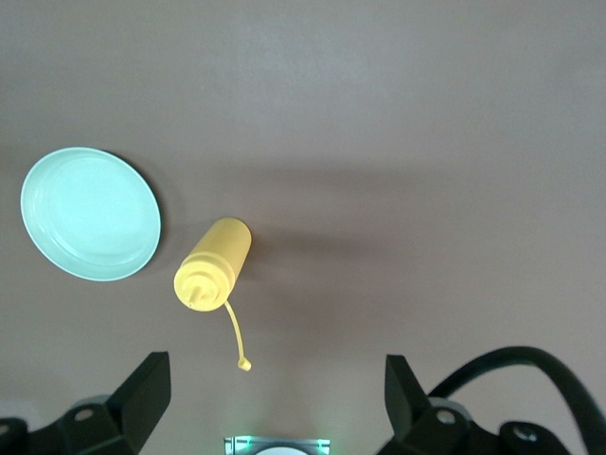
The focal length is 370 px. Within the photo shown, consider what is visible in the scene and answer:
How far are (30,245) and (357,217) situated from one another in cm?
50.5

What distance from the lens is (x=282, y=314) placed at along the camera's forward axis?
59.5 centimetres

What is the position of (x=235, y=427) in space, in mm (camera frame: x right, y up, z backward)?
(-129, -367, -673)

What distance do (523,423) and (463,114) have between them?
47.4cm

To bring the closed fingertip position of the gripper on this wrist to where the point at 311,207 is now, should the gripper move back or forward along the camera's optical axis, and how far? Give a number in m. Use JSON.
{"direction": "forward", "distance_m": 0.375}

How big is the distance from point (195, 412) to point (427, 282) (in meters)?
0.474

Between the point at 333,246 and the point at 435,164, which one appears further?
the point at 333,246

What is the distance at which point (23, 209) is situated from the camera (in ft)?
1.711

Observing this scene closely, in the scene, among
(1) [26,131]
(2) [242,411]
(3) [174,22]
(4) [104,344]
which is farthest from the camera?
(2) [242,411]

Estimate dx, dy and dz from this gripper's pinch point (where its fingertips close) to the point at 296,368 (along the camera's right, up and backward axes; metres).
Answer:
(-0.004, -0.179, -0.464)

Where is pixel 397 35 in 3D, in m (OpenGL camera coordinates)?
(0.118, 0.248, -0.467)

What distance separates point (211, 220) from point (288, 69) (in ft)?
0.783

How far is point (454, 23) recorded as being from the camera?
0.462m

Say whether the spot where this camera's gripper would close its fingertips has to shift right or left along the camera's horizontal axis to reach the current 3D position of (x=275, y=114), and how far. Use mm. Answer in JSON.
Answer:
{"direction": "left", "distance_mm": 30}

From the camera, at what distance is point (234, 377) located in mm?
636

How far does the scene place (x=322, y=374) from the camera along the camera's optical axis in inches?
24.87

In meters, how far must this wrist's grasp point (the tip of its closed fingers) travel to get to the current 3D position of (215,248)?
0.285

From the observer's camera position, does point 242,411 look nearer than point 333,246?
No

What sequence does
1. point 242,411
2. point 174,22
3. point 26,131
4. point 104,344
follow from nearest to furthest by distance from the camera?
point 174,22, point 26,131, point 104,344, point 242,411

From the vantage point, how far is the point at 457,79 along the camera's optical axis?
1.581ft

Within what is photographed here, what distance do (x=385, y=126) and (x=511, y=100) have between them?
0.171 meters

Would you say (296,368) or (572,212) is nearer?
(572,212)

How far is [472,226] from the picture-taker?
545mm

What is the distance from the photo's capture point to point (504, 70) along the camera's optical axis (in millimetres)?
478

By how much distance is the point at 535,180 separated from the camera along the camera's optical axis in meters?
0.523

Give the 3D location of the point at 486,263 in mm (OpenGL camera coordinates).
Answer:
(279, -53, -563)

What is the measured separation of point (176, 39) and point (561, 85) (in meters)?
0.512
